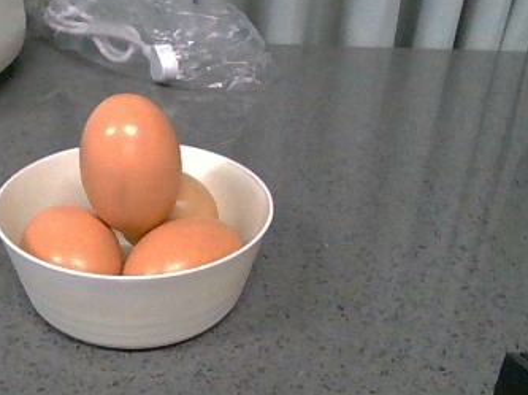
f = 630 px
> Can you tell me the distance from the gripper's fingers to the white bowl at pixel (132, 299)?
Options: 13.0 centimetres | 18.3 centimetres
13.0 centimetres
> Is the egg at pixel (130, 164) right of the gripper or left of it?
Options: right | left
left
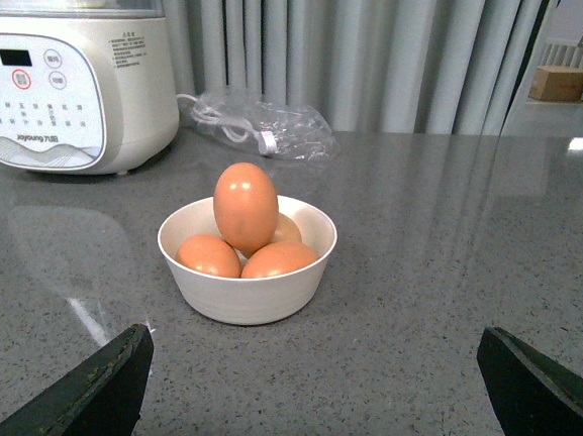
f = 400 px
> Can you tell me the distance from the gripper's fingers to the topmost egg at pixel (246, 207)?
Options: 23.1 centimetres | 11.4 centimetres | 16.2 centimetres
16.2 centimetres
